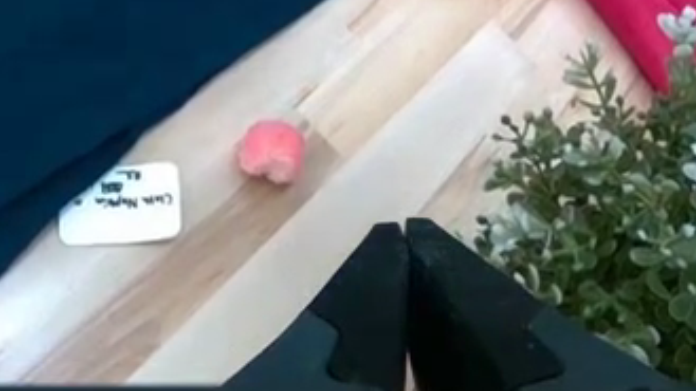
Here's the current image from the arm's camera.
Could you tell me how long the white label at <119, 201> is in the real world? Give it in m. 0.049 metres
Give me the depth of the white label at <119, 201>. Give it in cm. 29.4 centimetres
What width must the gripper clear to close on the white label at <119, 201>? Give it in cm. 3.4 centimetres
